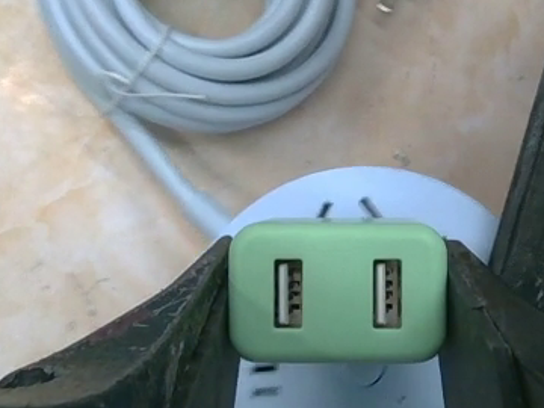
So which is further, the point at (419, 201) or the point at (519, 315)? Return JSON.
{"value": "point at (419, 201)"}

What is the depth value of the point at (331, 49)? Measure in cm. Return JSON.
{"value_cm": 23.1}

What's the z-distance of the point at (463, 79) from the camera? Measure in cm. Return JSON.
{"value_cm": 27.3}

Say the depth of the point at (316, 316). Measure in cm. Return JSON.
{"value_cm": 10.2}

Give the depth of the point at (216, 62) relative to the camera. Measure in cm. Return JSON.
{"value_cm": 21.2}

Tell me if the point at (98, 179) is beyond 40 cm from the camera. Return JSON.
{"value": false}

